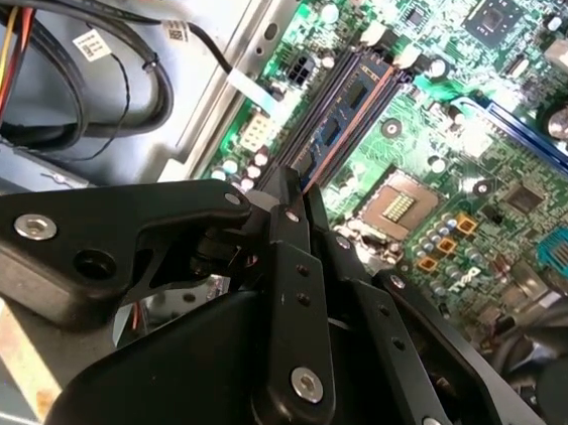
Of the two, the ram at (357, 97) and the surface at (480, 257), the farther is the surface at (480, 257).
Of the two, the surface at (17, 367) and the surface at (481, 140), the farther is the surface at (481, 140).
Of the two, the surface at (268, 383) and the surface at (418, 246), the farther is the surface at (418, 246).
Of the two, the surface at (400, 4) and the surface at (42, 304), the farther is the surface at (400, 4).
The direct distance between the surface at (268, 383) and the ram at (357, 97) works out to 0.177 metres.
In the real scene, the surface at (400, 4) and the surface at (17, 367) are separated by 0.210 metres, point to point.
